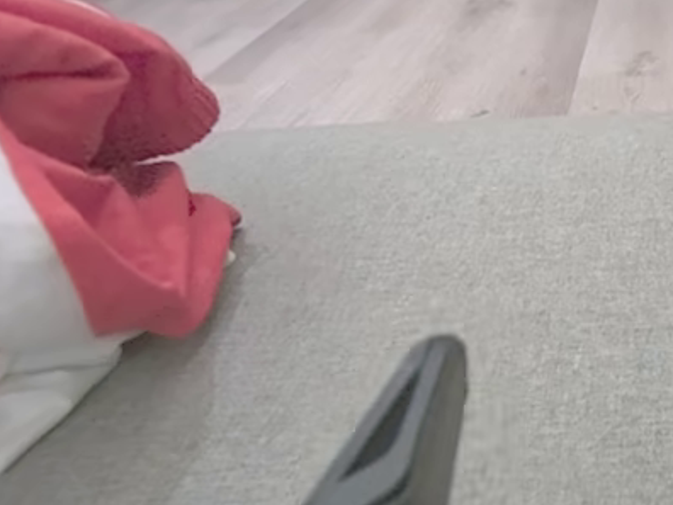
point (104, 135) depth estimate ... 30.5cm
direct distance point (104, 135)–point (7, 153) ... 7.2cm
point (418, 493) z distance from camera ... 8.5cm
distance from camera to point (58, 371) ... 27.0cm
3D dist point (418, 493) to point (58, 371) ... 20.3cm
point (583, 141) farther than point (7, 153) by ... 12.6cm
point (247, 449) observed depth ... 23.3cm
